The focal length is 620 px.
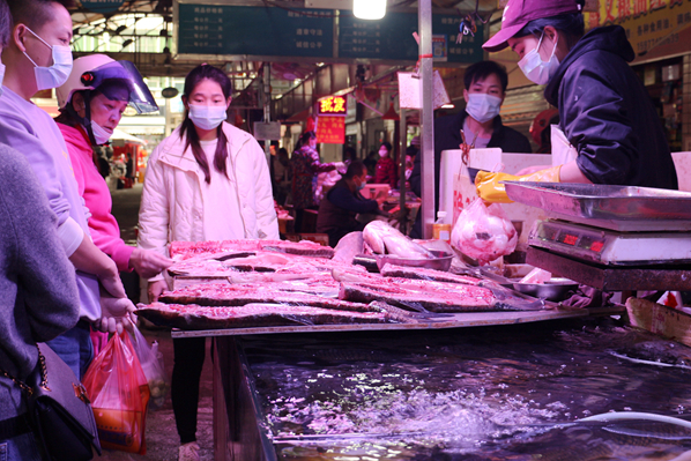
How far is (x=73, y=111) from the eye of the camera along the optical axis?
252 cm

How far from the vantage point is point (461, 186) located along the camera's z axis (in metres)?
3.22

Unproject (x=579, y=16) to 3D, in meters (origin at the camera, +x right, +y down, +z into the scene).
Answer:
(0.93, -0.85, 2.49)

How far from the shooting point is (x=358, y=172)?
765cm

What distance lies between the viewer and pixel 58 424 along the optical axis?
138cm

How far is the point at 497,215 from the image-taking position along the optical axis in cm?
248

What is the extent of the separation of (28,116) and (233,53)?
7.46 meters

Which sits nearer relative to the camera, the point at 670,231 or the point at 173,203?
the point at 670,231

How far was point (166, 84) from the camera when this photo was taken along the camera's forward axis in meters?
36.2

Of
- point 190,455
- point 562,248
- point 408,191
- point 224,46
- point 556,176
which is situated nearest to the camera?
point 562,248

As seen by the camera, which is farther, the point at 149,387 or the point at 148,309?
the point at 149,387

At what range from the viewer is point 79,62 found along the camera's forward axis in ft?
8.32

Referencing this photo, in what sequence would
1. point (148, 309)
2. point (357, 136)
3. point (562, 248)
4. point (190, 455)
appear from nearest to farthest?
point (148, 309) → point (562, 248) → point (190, 455) → point (357, 136)

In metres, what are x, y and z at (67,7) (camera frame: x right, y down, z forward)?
(-0.98, -0.79, 2.10)

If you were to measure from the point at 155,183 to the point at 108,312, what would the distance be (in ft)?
4.22

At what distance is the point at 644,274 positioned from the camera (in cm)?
166

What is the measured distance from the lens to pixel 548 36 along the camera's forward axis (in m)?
2.47

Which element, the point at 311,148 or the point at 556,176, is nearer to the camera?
the point at 556,176

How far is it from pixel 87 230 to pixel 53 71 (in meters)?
0.55

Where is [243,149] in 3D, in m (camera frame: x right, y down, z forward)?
(-0.58, -0.46, 3.48)

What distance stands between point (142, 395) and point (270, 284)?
0.67 m

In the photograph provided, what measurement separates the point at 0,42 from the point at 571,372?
1.58 metres

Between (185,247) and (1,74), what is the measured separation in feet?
4.66
